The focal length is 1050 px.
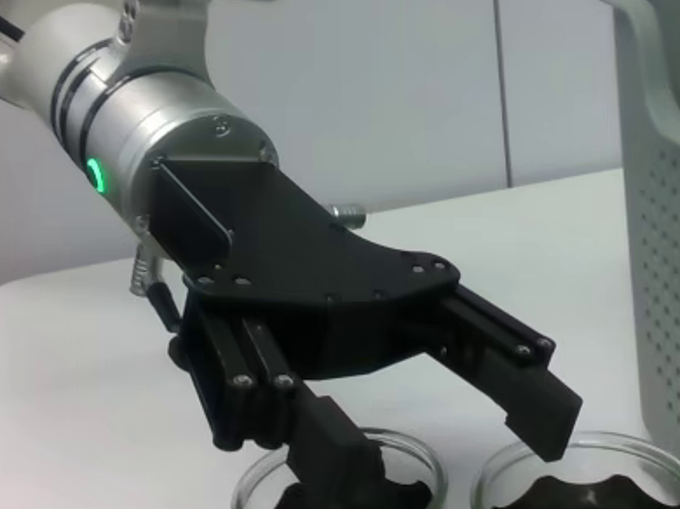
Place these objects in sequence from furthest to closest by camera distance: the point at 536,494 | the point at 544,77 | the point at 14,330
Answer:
the point at 544,77, the point at 14,330, the point at 536,494

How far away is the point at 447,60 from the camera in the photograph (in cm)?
72.8

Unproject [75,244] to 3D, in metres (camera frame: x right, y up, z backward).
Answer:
(-0.182, 0.007, -0.741)

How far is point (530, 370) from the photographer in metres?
0.31

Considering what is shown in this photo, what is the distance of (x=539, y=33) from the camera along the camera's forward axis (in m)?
0.73

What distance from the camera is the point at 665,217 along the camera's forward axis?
0.36 m

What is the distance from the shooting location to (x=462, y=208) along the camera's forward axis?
73.8 cm

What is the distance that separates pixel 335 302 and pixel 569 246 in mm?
371

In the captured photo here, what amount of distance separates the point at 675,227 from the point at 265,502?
0.558 ft

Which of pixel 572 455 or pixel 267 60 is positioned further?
pixel 267 60

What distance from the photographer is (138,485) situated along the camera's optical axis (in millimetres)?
466

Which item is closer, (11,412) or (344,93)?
(11,412)

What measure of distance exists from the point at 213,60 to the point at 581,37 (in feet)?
0.85

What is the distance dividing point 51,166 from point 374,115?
221 millimetres

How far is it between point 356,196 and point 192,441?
30.3 centimetres

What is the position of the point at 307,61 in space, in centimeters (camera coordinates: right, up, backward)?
(-2.2, 13.1, -71.5)

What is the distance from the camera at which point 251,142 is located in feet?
1.24

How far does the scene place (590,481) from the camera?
0.37 m

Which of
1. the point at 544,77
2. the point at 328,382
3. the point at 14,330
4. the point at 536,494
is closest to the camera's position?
the point at 536,494

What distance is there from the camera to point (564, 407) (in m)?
0.30

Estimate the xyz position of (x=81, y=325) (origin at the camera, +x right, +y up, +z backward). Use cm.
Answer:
(-15.3, -4.1, -63.6)

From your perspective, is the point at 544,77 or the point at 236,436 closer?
the point at 236,436
